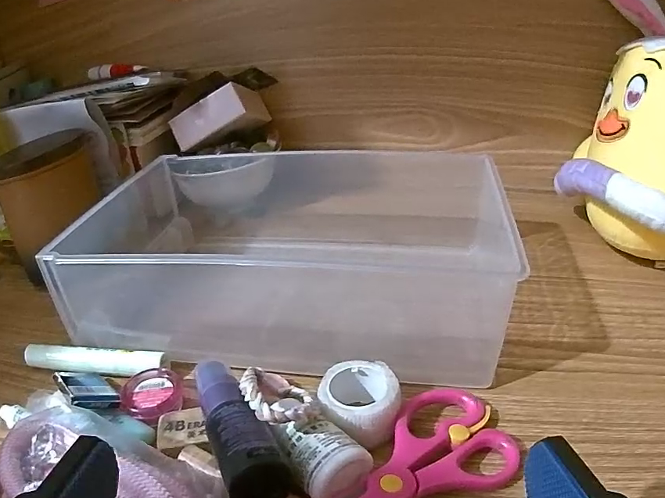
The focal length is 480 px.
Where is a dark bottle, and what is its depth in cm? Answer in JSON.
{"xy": [257, 478], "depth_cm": 16.8}
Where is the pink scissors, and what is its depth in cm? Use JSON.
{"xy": [422, 467], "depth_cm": 19.6}
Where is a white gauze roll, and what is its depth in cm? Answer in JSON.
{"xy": [357, 393], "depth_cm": 22.1}
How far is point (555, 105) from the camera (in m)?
0.384
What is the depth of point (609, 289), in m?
0.300
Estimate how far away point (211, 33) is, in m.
0.418
